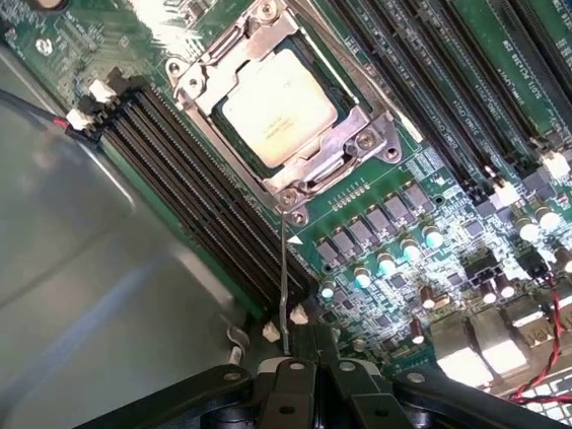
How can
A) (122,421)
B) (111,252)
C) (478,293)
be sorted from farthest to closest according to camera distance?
(478,293) > (111,252) > (122,421)

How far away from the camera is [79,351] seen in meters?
0.148

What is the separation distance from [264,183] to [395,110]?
69mm

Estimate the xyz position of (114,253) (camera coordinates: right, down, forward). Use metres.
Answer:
(-0.082, 0.018, 0.188)

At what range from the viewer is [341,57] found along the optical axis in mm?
175

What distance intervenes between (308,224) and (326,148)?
4.4 centimetres

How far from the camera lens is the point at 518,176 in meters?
0.168

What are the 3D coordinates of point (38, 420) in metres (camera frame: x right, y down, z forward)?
(-0.079, 0.065, 0.123)

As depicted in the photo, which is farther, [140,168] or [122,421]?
[140,168]

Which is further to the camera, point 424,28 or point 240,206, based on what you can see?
point 240,206

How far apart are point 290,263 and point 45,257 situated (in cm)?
11.6

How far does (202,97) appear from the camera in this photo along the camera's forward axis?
188mm

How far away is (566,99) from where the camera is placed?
0.520 feet

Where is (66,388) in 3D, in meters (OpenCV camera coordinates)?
(-0.077, 0.061, 0.136)

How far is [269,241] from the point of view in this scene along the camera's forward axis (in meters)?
0.215

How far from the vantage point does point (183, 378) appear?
182 mm

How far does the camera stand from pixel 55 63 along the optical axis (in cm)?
20.4

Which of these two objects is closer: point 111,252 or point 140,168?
point 111,252

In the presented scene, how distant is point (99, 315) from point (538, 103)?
20.5cm

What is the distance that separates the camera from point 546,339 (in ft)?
0.622

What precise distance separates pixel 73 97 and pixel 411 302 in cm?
21.2

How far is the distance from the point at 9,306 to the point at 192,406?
0.091 m

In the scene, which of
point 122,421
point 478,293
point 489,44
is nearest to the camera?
point 122,421
